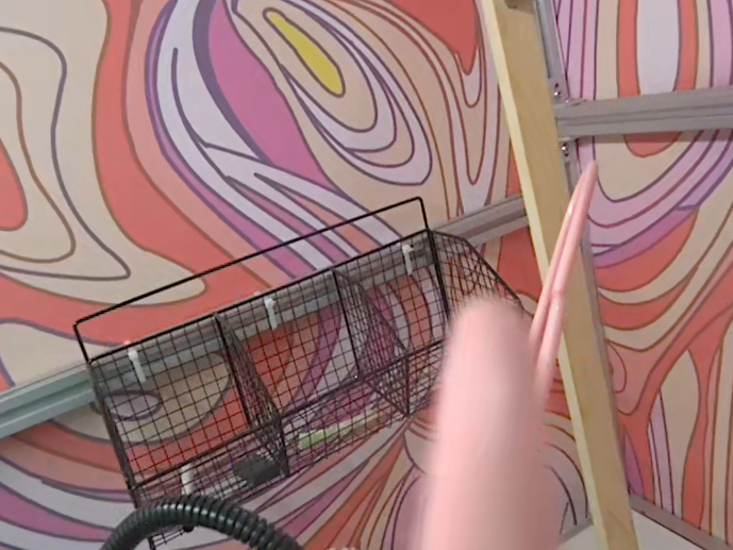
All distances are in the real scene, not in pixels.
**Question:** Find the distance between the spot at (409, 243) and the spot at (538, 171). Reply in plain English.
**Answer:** Measured point to point, the spot at (409, 243) and the spot at (538, 171) are 35.0 centimetres apart.

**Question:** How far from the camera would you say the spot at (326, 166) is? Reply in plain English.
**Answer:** The spot at (326, 166) has a depth from the camera of 72.7 centimetres.

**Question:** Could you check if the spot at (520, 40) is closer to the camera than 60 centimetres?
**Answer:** yes

